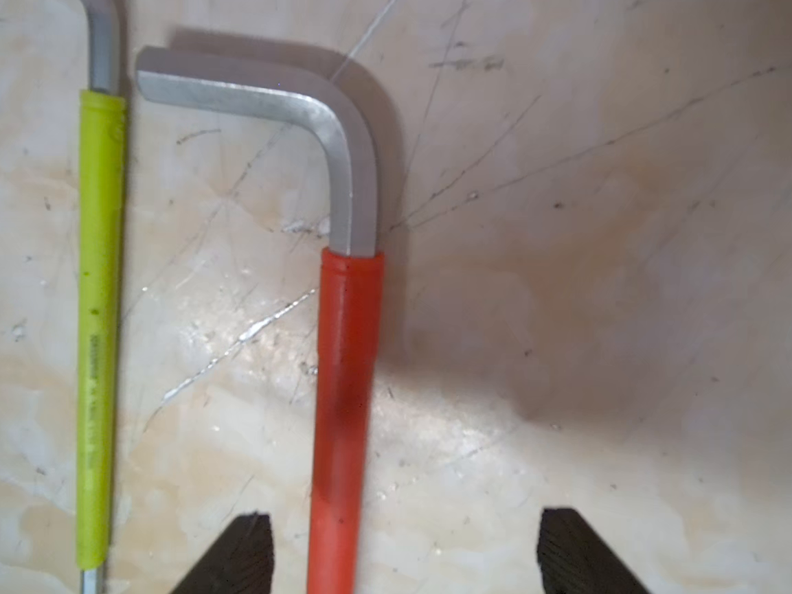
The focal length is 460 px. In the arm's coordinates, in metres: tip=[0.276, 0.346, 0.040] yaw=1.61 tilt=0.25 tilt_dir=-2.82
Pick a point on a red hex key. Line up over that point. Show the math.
Red hex key: pixel (342, 417)
Spot straight below the gripper: (406, 467)
Error right in the image ≈ -0.015 m
Error up in the image ≈ 0.019 m
Image right, in the arm's axes = (cos(yaw), sin(yaw)) = (cos(1.61), sin(1.61)) = (-0.039, 0.999)
Image up, in the arm's axes = (-sin(yaw), cos(yaw)) = (-0.999, -0.039)
Move = error right · image right + error up · image up = -0.015 · (-0.039, 0.999) + 0.019 · (-0.999, -0.039) = (-0.018, -0.016) m
New position = tip + move = (0.276, 0.346) + (-0.018, -0.016) = (0.258, 0.330) m
Distance to move = √((-0.018)² + (-0.016)²) = 0.024 m
Lined up already (within 0.02 m)? 0.024 ≥ 0.02, so no
